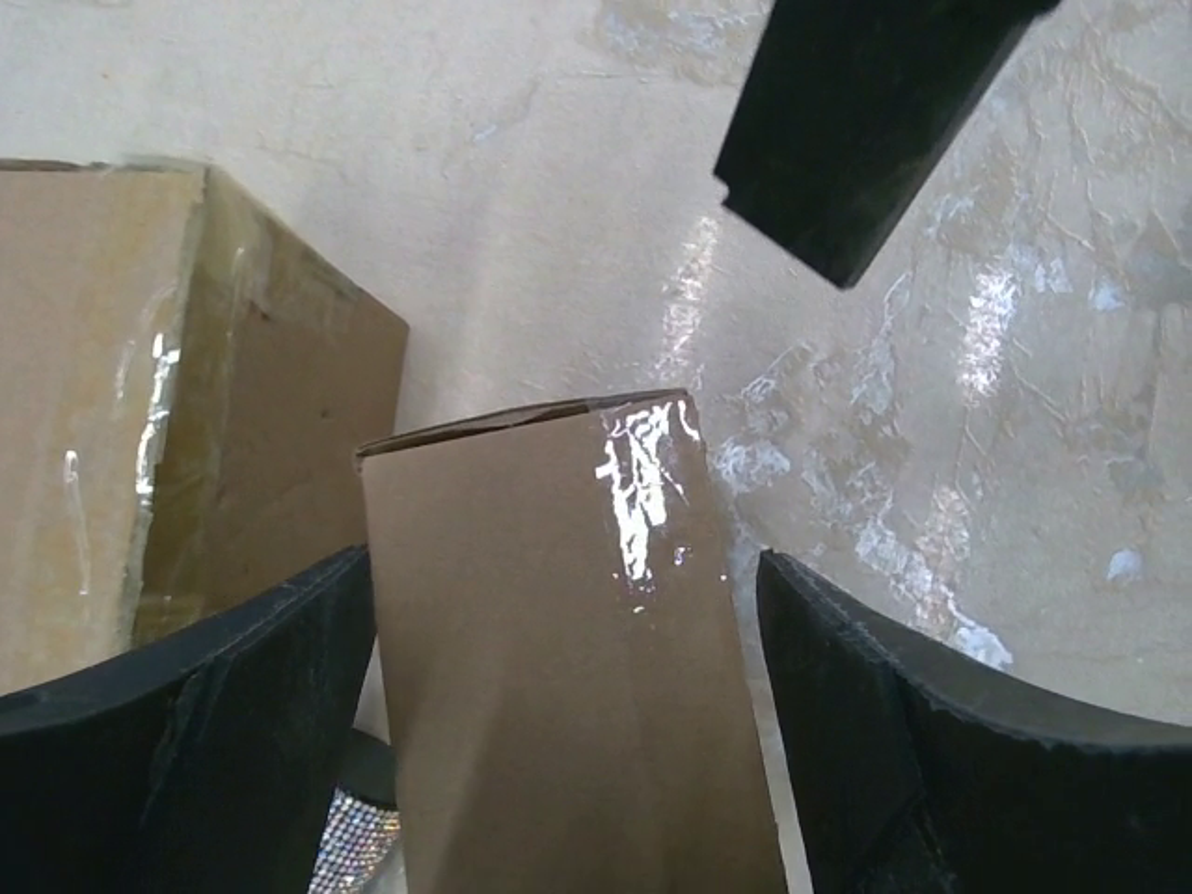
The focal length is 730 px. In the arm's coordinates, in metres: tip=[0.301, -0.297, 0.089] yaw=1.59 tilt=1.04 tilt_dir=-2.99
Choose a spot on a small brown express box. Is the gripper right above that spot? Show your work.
Small brown express box: at (572, 727)
Where the gripper would land: (567, 572)
Offset right in the picture: about 0.009 m
Offset up in the picture: about -0.024 m
Picture right, in the arm's axes = (cos(yaw), sin(yaw)) = (cos(1.59), sin(1.59)) = (-0.019, 1.000)
Picture up, in the arm's axes = (-sin(yaw), cos(yaw)) = (-1.000, -0.019)
Move = offset right * picture right + offset up * picture up = 0.009 * (-0.019, 1.000) + (-0.024) * (-1.000, -0.019) = (0.024, 0.009) m
Goal = tip + move = (0.301, -0.297) + (0.024, 0.009) = (0.325, -0.288) m
Distance to move = sqrt(0.024^2 + 0.009^2) = 0.026 m
Lined up (within 0.02 m)? 0.026 >= 0.02, so no
